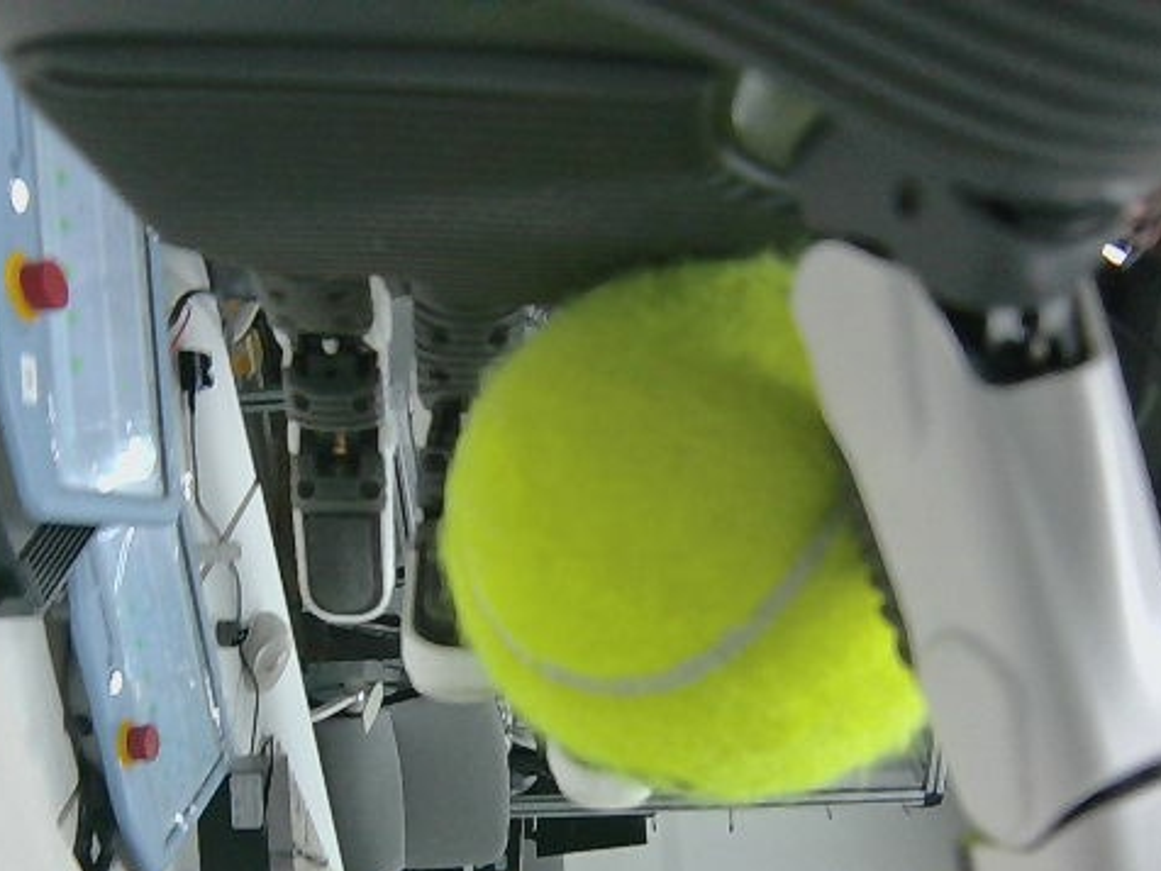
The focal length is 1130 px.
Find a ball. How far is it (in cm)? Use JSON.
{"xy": [674, 533], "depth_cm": 10.3}
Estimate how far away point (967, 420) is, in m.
0.078
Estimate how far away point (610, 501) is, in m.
0.105
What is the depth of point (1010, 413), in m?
0.076
